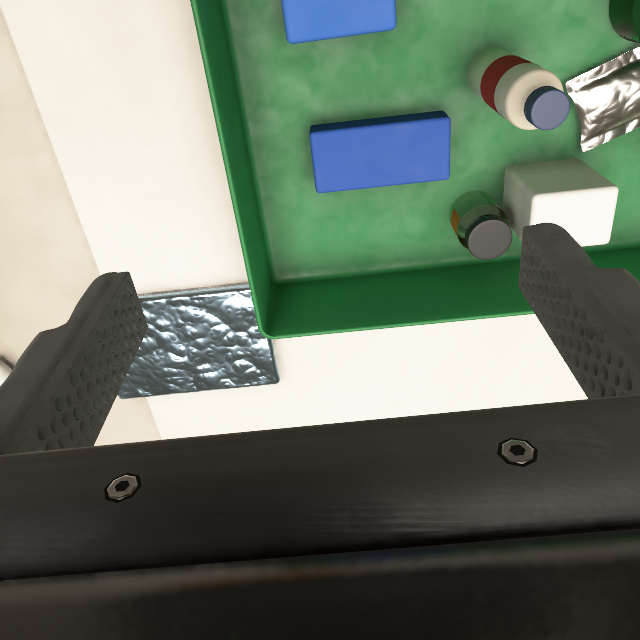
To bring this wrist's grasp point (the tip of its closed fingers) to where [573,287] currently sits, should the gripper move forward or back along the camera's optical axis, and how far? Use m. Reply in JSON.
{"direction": "back", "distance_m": 0.039}

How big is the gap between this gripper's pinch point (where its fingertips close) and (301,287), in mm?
484

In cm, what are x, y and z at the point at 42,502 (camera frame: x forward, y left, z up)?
(7.2, 3.6, -2.3)

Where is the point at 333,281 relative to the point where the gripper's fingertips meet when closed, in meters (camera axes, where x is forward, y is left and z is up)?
(0.486, -0.014, 0.033)

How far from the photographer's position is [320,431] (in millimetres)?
77

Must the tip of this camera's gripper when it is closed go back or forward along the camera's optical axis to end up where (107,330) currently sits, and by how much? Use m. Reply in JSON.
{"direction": "back", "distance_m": 0.022}

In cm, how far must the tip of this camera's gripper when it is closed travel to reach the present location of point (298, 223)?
47.1

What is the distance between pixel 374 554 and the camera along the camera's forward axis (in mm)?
61

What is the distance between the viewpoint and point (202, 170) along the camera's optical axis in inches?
23.52

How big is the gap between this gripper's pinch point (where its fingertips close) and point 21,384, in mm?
83

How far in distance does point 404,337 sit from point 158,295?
30.7 cm

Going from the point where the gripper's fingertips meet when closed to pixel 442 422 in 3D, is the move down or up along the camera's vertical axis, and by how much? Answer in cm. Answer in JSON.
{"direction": "down", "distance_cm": 2.6}

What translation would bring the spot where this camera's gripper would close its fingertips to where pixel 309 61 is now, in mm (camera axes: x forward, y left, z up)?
(372, 12, 235)

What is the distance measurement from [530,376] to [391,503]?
2.412 feet

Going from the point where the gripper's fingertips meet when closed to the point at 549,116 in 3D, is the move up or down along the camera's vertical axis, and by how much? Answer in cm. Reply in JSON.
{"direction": "up", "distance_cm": 13.3}

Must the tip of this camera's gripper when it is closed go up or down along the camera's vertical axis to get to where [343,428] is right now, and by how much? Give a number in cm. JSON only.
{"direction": "down", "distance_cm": 2.7}

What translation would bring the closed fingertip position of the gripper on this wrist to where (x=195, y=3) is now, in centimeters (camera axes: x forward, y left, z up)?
(24.7, 9.3, 21.9)

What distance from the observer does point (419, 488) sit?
0.067m

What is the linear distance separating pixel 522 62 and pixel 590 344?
1.313ft

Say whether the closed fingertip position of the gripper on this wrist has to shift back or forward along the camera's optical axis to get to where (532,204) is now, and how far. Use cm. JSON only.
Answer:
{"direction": "forward", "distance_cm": 35.2}
